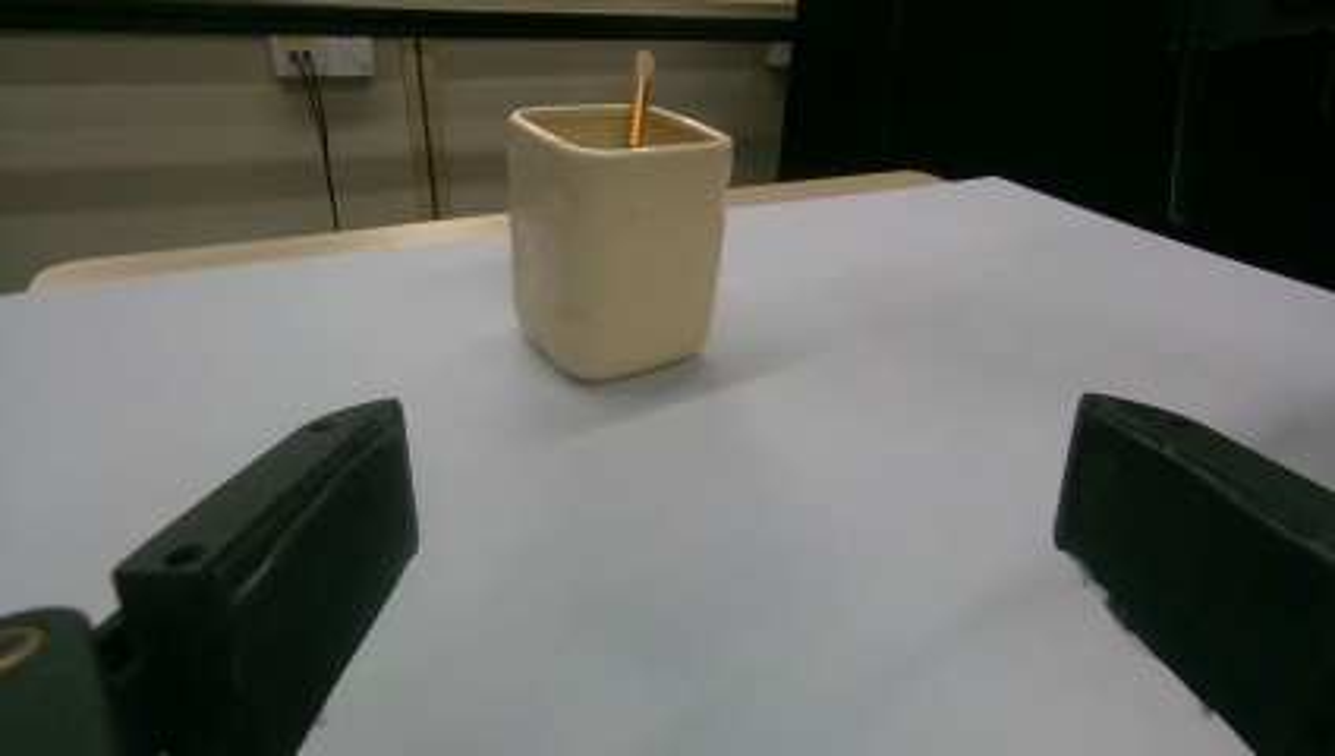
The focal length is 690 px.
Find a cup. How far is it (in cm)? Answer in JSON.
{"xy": [618, 237], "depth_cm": 28.1}
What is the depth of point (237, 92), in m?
1.212
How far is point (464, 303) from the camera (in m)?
0.383
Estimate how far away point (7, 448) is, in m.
0.260
